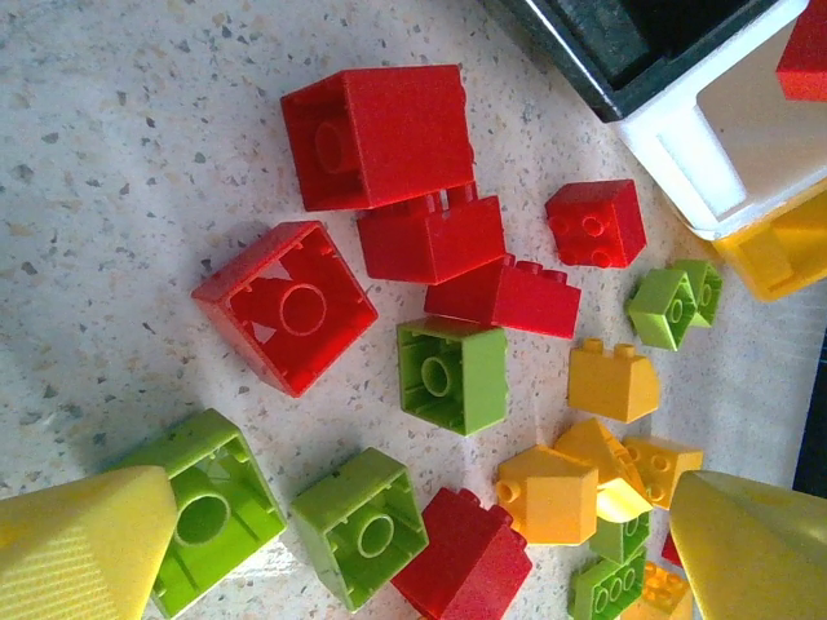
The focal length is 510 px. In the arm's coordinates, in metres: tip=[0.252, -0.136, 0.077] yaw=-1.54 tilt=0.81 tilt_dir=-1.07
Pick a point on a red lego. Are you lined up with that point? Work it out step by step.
Red lego: pixel (288, 304)
Going straight down, the gripper lands at: (260, 406)
Offset right in the image ≈ 0.001 m
Offset up in the image ≈ 0.030 m
Image right, in the arm's axes = (cos(yaw), sin(yaw)) = (cos(-1.54), sin(-1.54)) = (0.031, -1.000)
Image up, in the arm's axes = (-sin(yaw), cos(yaw)) = (1.000, 0.031)
Move = offset right · image right + offset up · image up = 0.001 · (0.031, -1.000) + 0.030 · (1.000, 0.031) = (0.030, 0.000) m
New position = tip + move = (0.252, -0.136) + (0.030, 0.000) = (0.282, -0.136) m
Distance to move = √(0.030² + 0.000²) = 0.030 m
Lined up (within 0.02 m)? 0.030 ≥ 0.02, so no
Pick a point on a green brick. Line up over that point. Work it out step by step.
Green brick: pixel (359, 526)
Going straight down, the gripper lands at: (260, 406)
Offset right in the image ≈ 0.019 m
Offset up in the image ≈ -0.036 m
Image right, in the arm's axes = (cos(yaw), sin(yaw)) = (cos(-1.54), sin(-1.54)) = (0.031, -1.000)
Image up, in the arm's axes = (-sin(yaw), cos(yaw)) = (1.000, 0.031)
Move = offset right · image right + offset up · image up = 0.019 · (0.031, -1.000) + (-0.036) · (1.000, 0.031) = (-0.035, -0.020) m
New position = tip + move = (0.252, -0.136) + (-0.035, -0.020) = (0.217, -0.156) m
Distance to move = √((-0.035)² + (-0.020)²) = 0.040 m
Lined up before the move (within 0.02 m)? 0.040 ≥ 0.02, so no
